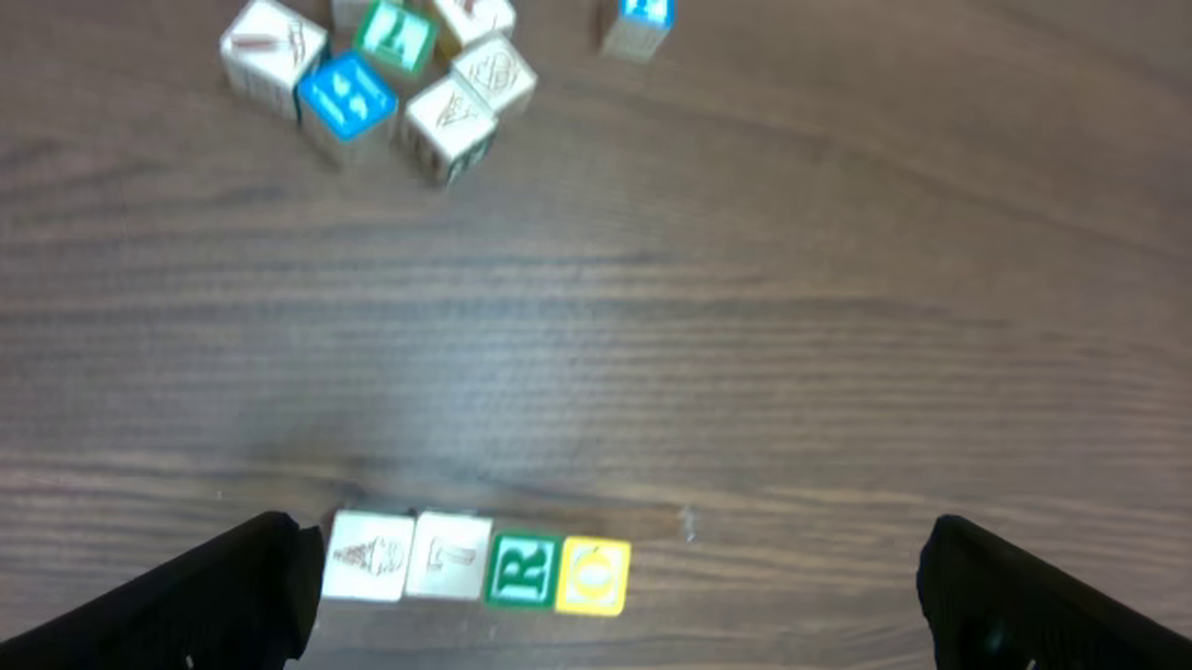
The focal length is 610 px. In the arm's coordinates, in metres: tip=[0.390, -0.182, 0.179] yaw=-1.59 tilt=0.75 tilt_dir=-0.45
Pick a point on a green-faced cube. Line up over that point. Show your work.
Green-faced cube: at (524, 561)
Spot straight below the gripper: (441, 493)
Error right in the picture ≈ 0.030 m
Error up in the picture ≈ -0.025 m
Picture right, in the arm's axes = (cos(yaw), sin(yaw)) = (cos(-1.59), sin(-1.59)) = (-0.019, -1.000)
Picture up, in the arm's axes = (-sin(yaw), cos(yaw)) = (1.000, -0.019)
Move = error right · picture right + error up · picture up = 0.030 · (-0.019, -1.000) + (-0.025) · (1.000, -0.019) = (-0.026, -0.030) m
Target = tip + move = (0.390, -0.182) + (-0.026, -0.030) = (0.364, -0.212) m
Length of the move = √((-0.026)² + (-0.030)²) = 0.040 m
Lined up to begin with (within 0.02 m)? 0.040 ≥ 0.02, so no
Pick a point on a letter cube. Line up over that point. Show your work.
Letter cube: at (449, 121)
Spot straight below the gripper: (441, 493)
Error right in the picture ≈ -0.010 m
Error up in the picture ≈ 0.161 m
Picture right, in the arm's axes = (cos(yaw), sin(yaw)) = (cos(-1.59), sin(-1.59)) = (-0.019, -1.000)
Picture up, in the arm's axes = (-sin(yaw), cos(yaw)) = (1.000, -0.019)
Move = error right · picture right + error up · picture up = -0.010 · (-0.019, -1.000) + 0.161 · (1.000, -0.019) = (0.161, 0.007) m
Target = tip + move = (0.390, -0.182) + (0.161, 0.007) = (0.551, -0.175) m
Length of the move = √(0.161² + 0.007²) = 0.161 m
Lined up to begin with (within 0.02 m)? 0.161 ≥ 0.02, so no
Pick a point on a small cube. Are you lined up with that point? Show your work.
Small cube: at (270, 45)
Spot straight below the gripper: (441, 493)
Error right in the picture ≈ -0.083 m
Error up in the picture ≈ 0.179 m
Picture right, in the arm's axes = (cos(yaw), sin(yaw)) = (cos(-1.59), sin(-1.59)) = (-0.019, -1.000)
Picture up, in the arm's axes = (-sin(yaw), cos(yaw)) = (1.000, -0.019)
Move = error right · picture right + error up · picture up = -0.083 · (-0.019, -1.000) + 0.179 · (1.000, -0.019) = (0.181, 0.080) m
Target = tip + move = (0.390, -0.182) + (0.181, 0.080) = (0.571, -0.102) m
Length of the move = √(0.181² + 0.080²) = 0.198 m
Lined up (within 0.02 m)? 0.198 ≥ 0.02, so no
